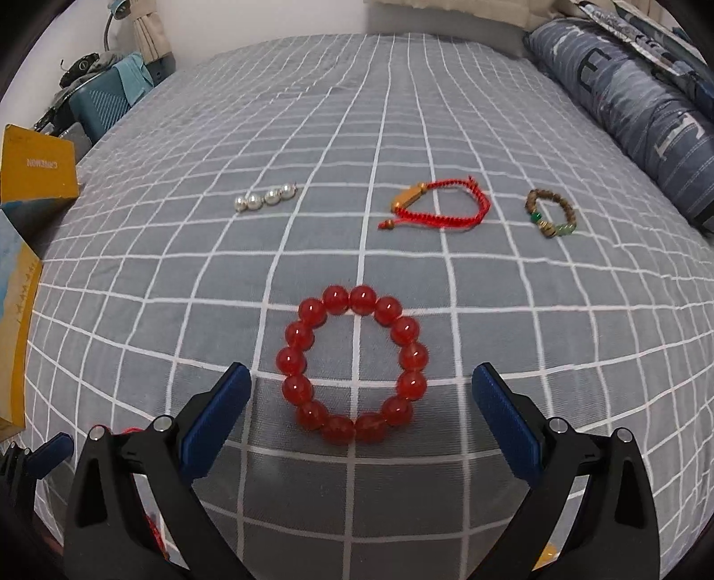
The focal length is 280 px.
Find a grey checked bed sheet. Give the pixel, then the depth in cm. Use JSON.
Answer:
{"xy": [357, 112], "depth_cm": 31.1}

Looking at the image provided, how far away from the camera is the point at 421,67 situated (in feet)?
1.63

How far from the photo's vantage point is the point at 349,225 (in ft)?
0.57

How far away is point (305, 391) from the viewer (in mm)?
114

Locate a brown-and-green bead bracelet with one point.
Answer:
(533, 203)

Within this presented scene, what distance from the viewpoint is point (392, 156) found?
9.05 inches

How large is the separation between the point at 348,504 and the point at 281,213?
179 mm

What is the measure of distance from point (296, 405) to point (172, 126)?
22.62 inches

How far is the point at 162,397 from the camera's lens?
111 mm

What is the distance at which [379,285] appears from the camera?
14.6 centimetres

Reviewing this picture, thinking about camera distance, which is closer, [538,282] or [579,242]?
[538,282]

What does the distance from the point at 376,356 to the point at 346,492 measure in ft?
0.21

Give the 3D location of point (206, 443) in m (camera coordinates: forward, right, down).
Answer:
(0.067, -0.051, 0.049)

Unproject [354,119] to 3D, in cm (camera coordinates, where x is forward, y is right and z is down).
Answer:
(29.3, -1.3, -21.2)

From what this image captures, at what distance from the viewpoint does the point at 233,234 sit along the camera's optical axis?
0.566 feet

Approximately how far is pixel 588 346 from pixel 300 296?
0.17m

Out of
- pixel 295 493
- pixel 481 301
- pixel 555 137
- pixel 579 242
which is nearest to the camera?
pixel 295 493

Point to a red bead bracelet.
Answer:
(290, 362)

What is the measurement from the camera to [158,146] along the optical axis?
1.032 ft

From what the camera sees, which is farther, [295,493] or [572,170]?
[572,170]
